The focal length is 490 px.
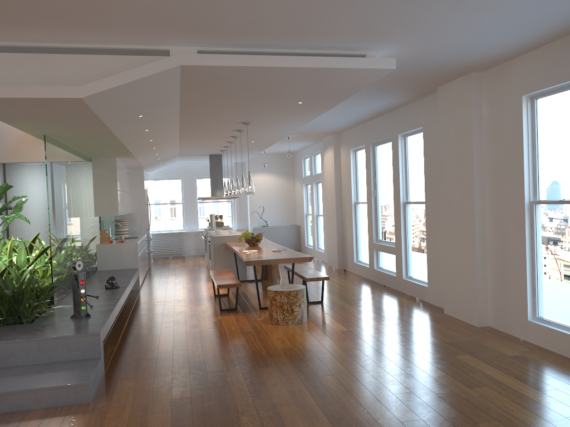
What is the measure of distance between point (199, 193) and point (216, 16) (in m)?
10.7

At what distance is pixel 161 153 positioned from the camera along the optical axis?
927cm

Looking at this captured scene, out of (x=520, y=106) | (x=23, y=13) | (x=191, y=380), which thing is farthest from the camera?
(x=520, y=106)

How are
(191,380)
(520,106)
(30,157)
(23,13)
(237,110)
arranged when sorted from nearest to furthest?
(23,13)
(191,380)
(520,106)
(237,110)
(30,157)

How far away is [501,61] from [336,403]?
3.57m

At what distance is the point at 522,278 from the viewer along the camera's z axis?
4.74 metres

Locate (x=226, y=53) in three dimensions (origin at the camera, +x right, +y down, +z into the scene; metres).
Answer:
(-0.48, -1.33, 4.07)

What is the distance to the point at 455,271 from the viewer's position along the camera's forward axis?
18.6 ft

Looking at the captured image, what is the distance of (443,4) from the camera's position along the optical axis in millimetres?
3294

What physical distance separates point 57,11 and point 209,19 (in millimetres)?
967

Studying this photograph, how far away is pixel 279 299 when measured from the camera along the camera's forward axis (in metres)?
5.67

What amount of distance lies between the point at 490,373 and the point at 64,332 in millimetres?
3578

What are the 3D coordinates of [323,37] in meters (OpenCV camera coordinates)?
(0.30, -1.38, 3.87)

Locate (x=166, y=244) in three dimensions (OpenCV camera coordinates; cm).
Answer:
(-325, 85, 1351)

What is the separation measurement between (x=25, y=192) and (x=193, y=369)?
6.02 meters

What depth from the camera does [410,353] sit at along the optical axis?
4501 mm

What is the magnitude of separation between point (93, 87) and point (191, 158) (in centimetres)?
832

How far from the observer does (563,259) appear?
433cm

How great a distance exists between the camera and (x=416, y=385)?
12.3ft

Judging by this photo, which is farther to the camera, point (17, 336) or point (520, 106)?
point (520, 106)

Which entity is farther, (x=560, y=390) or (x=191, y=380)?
(x=191, y=380)

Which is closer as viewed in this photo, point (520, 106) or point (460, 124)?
point (520, 106)

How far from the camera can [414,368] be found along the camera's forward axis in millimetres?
4095
